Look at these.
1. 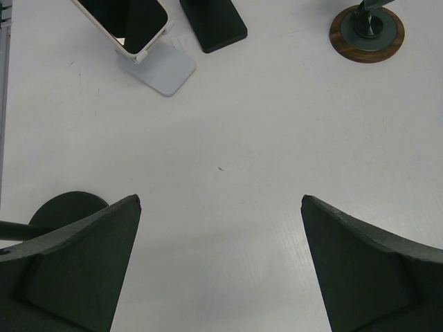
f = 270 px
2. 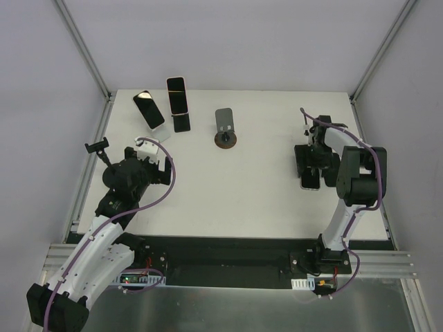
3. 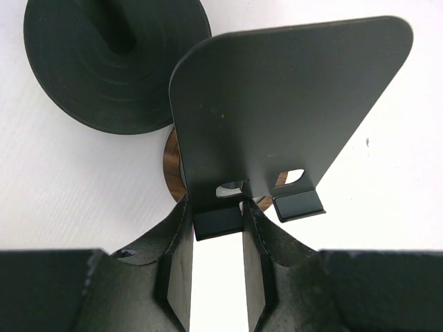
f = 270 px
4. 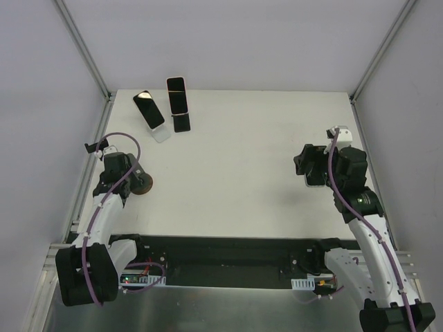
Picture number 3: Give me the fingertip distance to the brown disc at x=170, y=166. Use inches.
2.1 inches.
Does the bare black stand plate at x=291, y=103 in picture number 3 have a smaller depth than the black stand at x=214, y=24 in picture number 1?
Yes.
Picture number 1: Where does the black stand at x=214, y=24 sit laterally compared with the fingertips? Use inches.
0.4 inches left.
